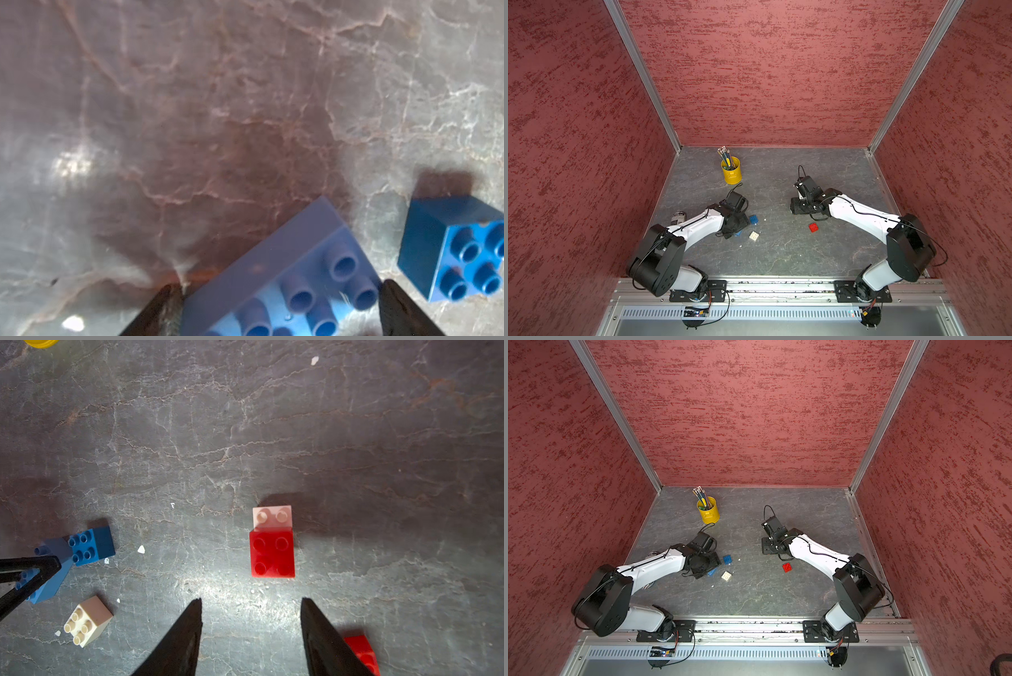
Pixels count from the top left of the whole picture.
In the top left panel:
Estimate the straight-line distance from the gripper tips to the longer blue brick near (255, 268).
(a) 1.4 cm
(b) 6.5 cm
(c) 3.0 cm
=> a
